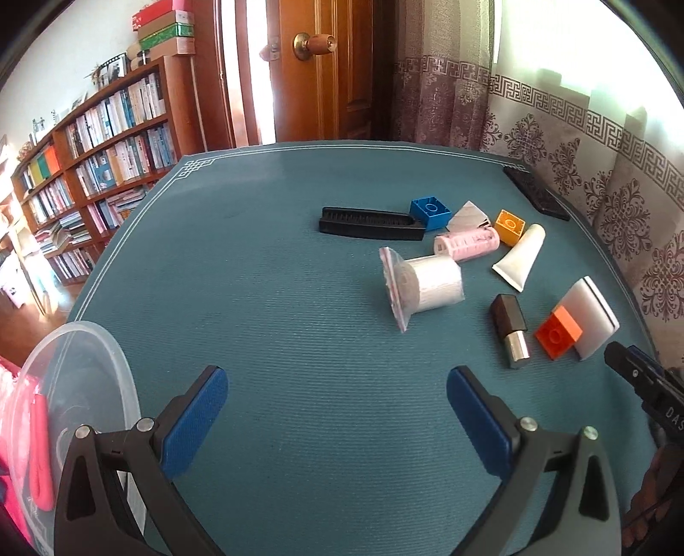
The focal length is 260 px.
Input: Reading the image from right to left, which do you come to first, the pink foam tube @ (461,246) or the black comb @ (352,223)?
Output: the pink foam tube
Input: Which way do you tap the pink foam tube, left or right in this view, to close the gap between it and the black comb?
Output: left
